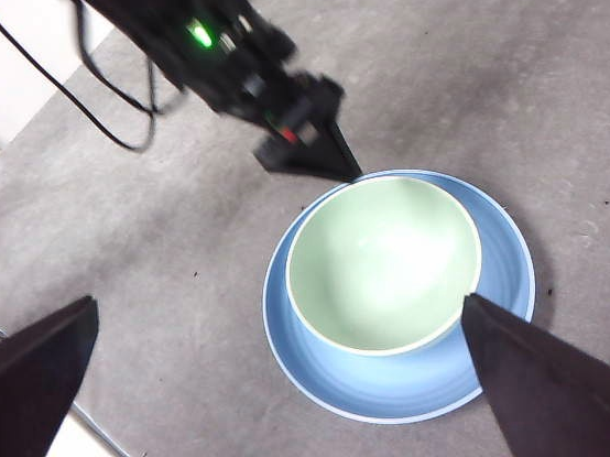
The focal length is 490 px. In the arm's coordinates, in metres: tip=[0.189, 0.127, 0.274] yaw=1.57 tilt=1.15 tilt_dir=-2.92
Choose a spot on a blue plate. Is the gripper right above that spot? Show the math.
Blue plate: pixel (421, 384)
Where the gripper would land: below the picture
Offset right in the picture ~ -0.013 m
Offset up in the picture ~ 0.066 m
Picture right, in the arm's axes = (cos(yaw), sin(yaw)) = (cos(1.57), sin(1.57)) = (0.001, 1.000)
Picture up, in the arm's axes = (-sin(yaw), cos(yaw)) = (-1.000, 0.001)
Move = offset right * picture right + offset up * picture up = -0.013 * (0.001, 1.000) + 0.066 * (-1.000, 0.001) = (-0.066, -0.013) m
Target = tip + move = (0.189, 0.127) + (-0.066, -0.013) = (0.123, 0.114) m
Length of the move = sqrt((-0.066)**2 + (-0.013)**2) = 0.067 m
Lined up (within 0.02 m)? 0.067 >= 0.02, so no
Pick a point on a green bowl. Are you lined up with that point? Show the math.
Green bowl: pixel (384, 264)
Where the gripper would land: below the picture
Offset right in the picture ~ -0.024 m
Offset up in the picture ~ 0.162 m
Picture right, in the arm's axes = (cos(yaw), sin(yaw)) = (cos(1.57), sin(1.57)) = (0.001, 1.000)
Picture up, in the arm's axes = (-sin(yaw), cos(yaw)) = (-1.000, 0.001)
Move = offset right * picture right + offset up * picture up = -0.024 * (0.001, 1.000) + 0.162 * (-1.000, 0.001) = (-0.162, -0.024) m
Target = tip + move = (0.189, 0.127) + (-0.162, -0.024) = (0.027, 0.103) m
Length of the move = sqrt((-0.162)**2 + (-0.024)**2) = 0.164 m
Lined up (within 0.02 m)? 0.164 >= 0.02, so no
